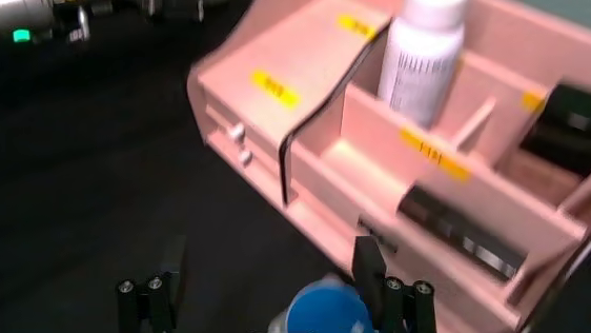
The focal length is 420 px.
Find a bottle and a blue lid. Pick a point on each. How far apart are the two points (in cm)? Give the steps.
Bottle: at (426, 36), depth ≈ 23.5 cm
Blue lid: at (328, 310), depth ≈ 24.9 cm
Gap across the image ≈ 17.1 cm
Depth gap = 24.9 - 23.5 = 1.4 cm
Straight-line distance = √(gap across the image² + depth gap²) = √(17.1² + 1.4²) = 17.2 cm
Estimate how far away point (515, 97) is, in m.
0.26
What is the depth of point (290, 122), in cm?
31.0
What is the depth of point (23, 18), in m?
0.34
